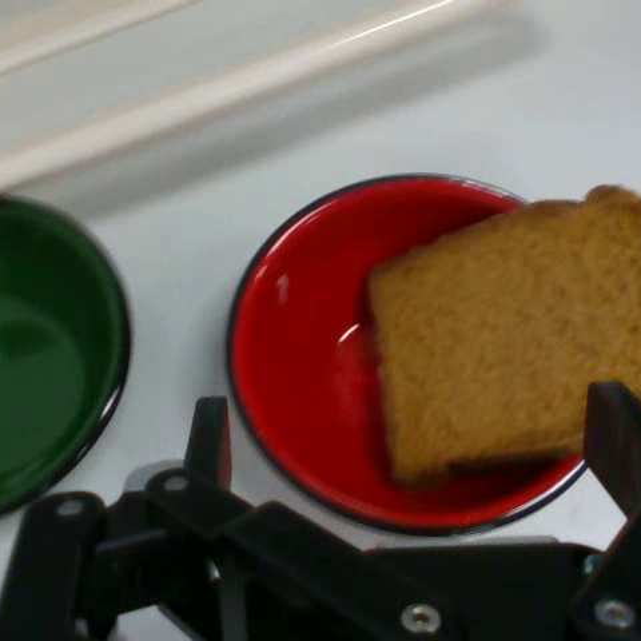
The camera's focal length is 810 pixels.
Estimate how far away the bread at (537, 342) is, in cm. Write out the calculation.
Real span ≈ 9.9 cm
Edges: (514, 210), (557, 455)
Span in the image = √((557 - 514)² + (455 - 210)²) = 249 px
Depth = focal length · real span / span in the image = 810 · 9.9 / 249 = 32.2 cm
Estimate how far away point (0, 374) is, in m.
0.40
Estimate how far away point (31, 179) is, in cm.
35.5
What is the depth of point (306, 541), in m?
0.11
